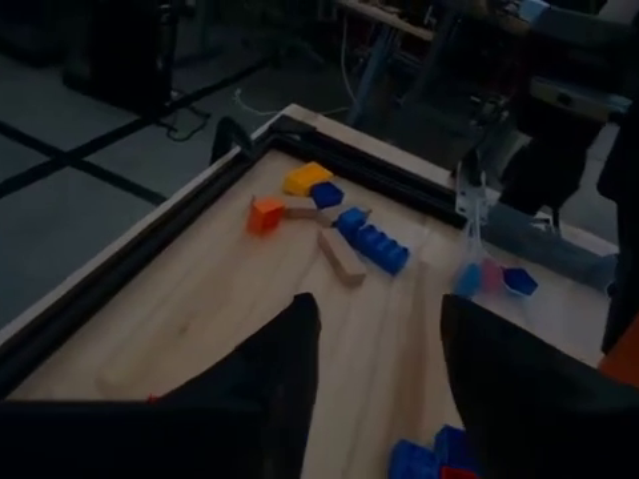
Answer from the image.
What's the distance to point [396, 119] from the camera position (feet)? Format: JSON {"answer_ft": 10.1}
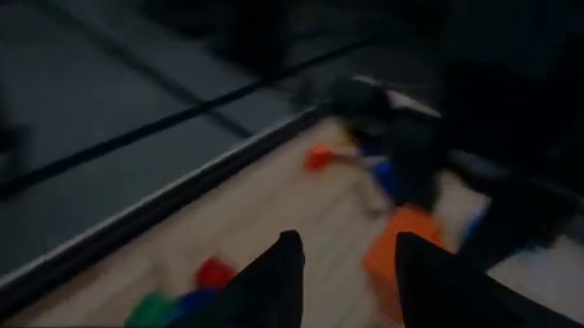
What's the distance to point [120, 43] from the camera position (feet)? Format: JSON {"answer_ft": 8.2}
